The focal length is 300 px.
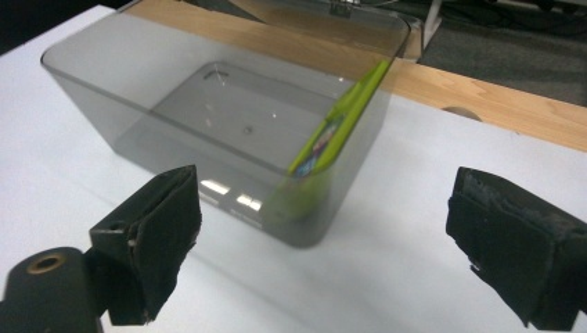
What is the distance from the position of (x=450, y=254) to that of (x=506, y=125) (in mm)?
186

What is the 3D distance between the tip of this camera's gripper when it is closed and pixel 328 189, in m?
0.06

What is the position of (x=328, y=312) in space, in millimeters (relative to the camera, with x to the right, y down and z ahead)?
(23, 96, 197)

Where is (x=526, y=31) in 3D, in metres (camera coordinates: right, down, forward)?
(1.211, -0.697, 1.548)

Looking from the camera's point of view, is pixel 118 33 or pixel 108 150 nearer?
pixel 118 33

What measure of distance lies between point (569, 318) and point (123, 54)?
324 millimetres

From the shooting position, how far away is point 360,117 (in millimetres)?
166

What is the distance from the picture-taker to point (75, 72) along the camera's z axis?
237mm

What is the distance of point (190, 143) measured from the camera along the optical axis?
0.577 ft

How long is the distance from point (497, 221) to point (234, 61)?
1.145 feet

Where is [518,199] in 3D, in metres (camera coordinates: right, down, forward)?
(0.053, 0.008, 0.071)

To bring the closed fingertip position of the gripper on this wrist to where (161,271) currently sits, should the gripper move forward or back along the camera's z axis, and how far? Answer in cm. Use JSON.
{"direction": "back", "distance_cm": 4.2}

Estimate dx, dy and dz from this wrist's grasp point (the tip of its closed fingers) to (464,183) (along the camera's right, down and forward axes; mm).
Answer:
(39, -2, -28)

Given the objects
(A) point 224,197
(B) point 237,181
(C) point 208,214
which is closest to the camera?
(B) point 237,181

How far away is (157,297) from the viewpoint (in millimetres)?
69

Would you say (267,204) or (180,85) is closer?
(267,204)

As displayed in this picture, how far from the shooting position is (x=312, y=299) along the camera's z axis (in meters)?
0.20

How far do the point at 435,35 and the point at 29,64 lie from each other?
1688mm

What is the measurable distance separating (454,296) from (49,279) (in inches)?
8.69

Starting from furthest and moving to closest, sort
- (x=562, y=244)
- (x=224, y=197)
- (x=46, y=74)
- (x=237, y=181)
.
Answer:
(x=46, y=74), (x=224, y=197), (x=237, y=181), (x=562, y=244)

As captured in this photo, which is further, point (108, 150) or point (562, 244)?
point (108, 150)

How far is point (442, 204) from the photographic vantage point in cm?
24.1

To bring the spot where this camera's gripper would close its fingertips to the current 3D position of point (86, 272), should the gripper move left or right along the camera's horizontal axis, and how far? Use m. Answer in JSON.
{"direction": "left", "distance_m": 0.048}

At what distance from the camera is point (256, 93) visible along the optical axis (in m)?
0.33

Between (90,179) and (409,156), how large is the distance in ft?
0.94

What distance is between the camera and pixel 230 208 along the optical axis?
0.23 meters

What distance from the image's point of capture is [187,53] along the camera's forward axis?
0.34m
